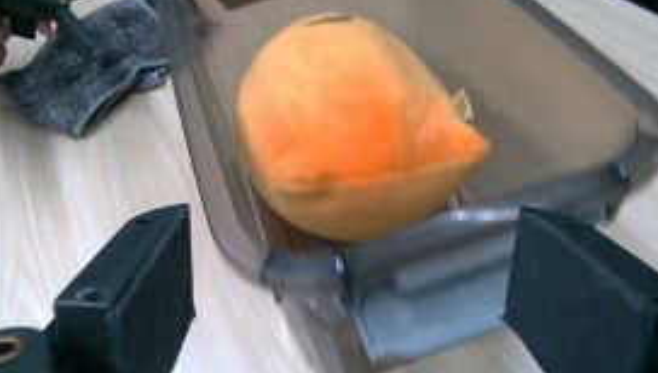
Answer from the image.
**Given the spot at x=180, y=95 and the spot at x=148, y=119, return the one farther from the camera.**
the spot at x=148, y=119

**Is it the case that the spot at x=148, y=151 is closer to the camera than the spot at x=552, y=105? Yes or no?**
no

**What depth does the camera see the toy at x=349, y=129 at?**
around 24.2 cm

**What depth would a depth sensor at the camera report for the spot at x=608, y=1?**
around 48.3 cm

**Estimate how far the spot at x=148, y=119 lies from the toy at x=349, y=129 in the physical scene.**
around 24.2 cm

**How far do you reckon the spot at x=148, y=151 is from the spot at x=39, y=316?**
around 14.5 cm

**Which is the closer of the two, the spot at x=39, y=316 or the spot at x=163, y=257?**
the spot at x=163, y=257

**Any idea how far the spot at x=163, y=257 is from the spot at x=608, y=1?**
around 51.6 cm

